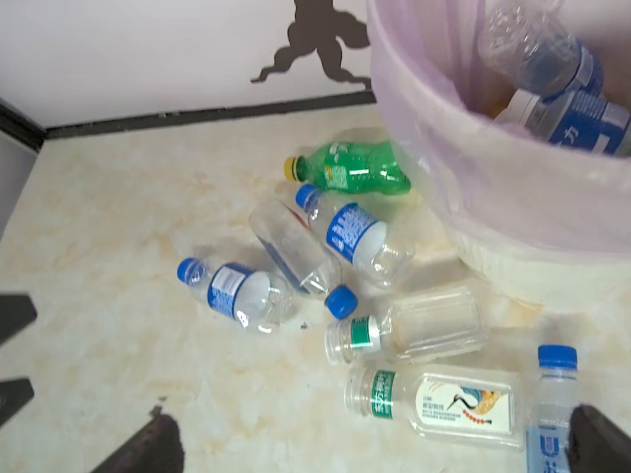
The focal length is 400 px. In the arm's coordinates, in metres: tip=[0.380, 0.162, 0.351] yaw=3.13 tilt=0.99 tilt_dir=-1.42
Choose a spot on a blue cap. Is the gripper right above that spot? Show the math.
Blue cap: at (340, 301)
Going straight down, the gripper lands at: (451, 434)
Error right in the picture ≈ -0.104 m
Error up in the picture ≈ 0.117 m
Picture right, in the arm's axes = (cos(yaw), sin(yaw)) = (cos(3.13), sin(3.13)) = (-1.000, 0.012)
Picture up, in the arm's axes = (-sin(yaw), cos(yaw)) = (-0.012, -1.000)
Move = error right × picture right + error up × picture up = -0.104 × (-1.000, 0.012) + 0.117 × (-0.012, -1.000) = (0.103, -0.118) m
Goal = tip + move = (0.380, 0.162) + (0.103, -0.118) = (0.483, 0.044) m
Distance to move = √(0.103² + (-0.118)²) = 0.157 m
Lined up (within 0.02 m)? 0.157 ≥ 0.02, so no
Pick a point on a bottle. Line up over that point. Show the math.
Bottle: at (427, 326)
Going straight down, the gripper lands at: (451, 434)
Error right in the picture ≈ -0.018 m
Error up in the picture ≈ 0.094 m
Picture right, in the arm's axes = (cos(yaw), sin(yaw)) = (cos(3.13), sin(3.13)) = (-1.000, 0.012)
Picture up, in the arm's axes = (-sin(yaw), cos(yaw)) = (-0.012, -1.000)
Move = error right × picture right + error up × picture up = -0.018 × (-1.000, 0.012) + 0.094 × (-0.012, -1.000) = (0.017, -0.094) m
Goal = tip + move = (0.380, 0.162) + (0.017, -0.094) = (0.397, 0.068) m
Distance to move = √(0.017² + (-0.094)²) = 0.096 m
Lined up to begin with (within 0.02 m)? 0.096 ≥ 0.02, so no
